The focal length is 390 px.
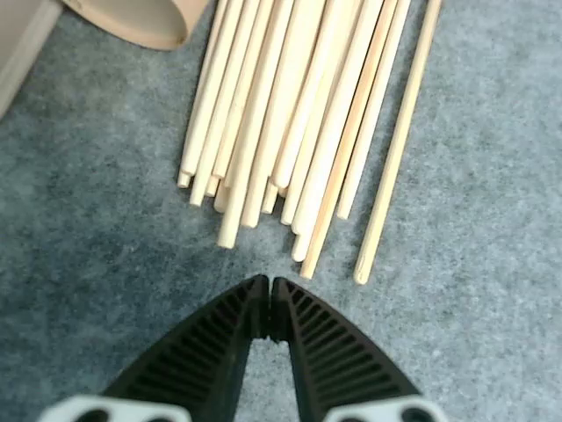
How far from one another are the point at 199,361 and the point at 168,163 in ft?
0.274

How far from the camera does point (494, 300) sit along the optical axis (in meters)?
0.157

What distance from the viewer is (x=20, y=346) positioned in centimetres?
12.7

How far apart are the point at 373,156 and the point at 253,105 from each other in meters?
0.053

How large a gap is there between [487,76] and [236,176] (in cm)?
12.7

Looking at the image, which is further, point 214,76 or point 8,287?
point 214,76

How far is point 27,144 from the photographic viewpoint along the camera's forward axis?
0.142m

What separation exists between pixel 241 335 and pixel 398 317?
0.238ft

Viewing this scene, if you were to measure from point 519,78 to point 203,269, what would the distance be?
16.6 centimetres

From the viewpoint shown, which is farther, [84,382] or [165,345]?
[84,382]

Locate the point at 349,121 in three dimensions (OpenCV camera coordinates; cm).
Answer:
(2.3, -3.6, 16.0)

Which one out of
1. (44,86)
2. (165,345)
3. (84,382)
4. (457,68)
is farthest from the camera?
(457,68)

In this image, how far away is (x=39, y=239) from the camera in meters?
0.135

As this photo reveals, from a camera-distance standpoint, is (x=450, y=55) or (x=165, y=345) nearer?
(x=165, y=345)

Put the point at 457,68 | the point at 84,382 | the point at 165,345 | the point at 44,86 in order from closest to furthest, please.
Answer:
1. the point at 165,345
2. the point at 84,382
3. the point at 44,86
4. the point at 457,68

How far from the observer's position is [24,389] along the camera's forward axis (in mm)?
124

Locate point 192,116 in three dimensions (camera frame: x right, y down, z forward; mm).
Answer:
(-37, -36, 150)

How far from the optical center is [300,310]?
111 millimetres

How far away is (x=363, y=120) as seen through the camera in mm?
162

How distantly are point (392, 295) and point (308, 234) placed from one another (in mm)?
41

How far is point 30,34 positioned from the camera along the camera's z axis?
0.491ft

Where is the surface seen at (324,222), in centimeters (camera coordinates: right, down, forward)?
(1.2, 0.4, 14.6)

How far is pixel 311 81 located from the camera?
156mm
